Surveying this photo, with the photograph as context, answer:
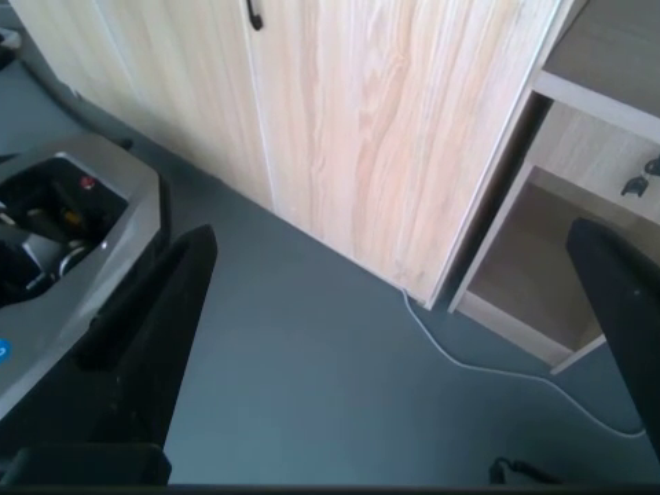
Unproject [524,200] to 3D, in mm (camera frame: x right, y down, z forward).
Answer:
(494, -118, 1132)

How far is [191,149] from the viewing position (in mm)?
1145

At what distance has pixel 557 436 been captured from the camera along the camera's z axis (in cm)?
98.3

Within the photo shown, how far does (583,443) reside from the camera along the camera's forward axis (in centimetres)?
97.8

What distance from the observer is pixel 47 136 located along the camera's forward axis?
51.82 inches

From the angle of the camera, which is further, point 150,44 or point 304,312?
point 304,312

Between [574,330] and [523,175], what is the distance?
470 millimetres

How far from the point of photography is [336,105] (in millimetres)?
743

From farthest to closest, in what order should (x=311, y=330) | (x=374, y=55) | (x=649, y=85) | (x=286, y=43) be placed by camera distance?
1. (x=311, y=330)
2. (x=286, y=43)
3. (x=374, y=55)
4. (x=649, y=85)

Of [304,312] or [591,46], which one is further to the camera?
[304,312]

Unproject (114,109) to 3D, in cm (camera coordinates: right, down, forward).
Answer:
(-56.0, -36.2, 123.2)

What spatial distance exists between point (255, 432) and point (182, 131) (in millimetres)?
707

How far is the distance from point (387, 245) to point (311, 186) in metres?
0.20

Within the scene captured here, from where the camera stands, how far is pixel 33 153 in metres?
1.04

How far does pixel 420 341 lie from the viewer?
1.08 meters

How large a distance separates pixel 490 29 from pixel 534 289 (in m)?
0.67

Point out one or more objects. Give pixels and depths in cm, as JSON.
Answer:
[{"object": "floor", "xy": [321, 344], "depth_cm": 106.8}]

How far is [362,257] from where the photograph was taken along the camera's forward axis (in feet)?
3.48
